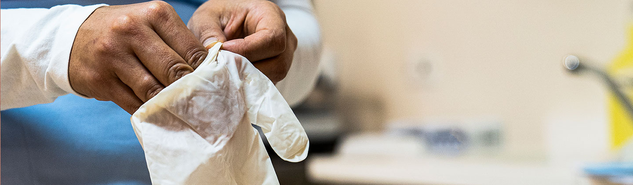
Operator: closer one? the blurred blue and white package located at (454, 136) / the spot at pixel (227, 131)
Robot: Looks like the spot at pixel (227, 131).
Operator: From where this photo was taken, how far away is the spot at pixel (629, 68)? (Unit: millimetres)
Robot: The depth is 924mm.
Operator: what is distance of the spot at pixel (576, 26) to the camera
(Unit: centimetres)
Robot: The camera is 108.4cm from the spot at pixel (576, 26).
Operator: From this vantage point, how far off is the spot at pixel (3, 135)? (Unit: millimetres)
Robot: The spot at pixel (3, 135) sits about 568mm away.
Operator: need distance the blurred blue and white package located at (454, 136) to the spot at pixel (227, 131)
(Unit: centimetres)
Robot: About 78.1cm apart.
